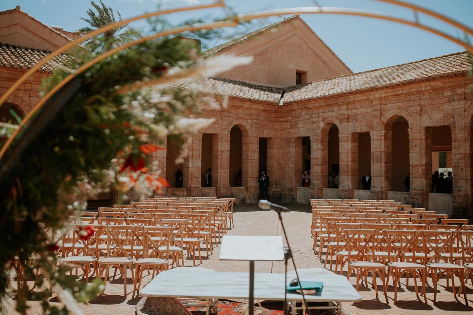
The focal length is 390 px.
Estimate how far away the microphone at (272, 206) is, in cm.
352.9
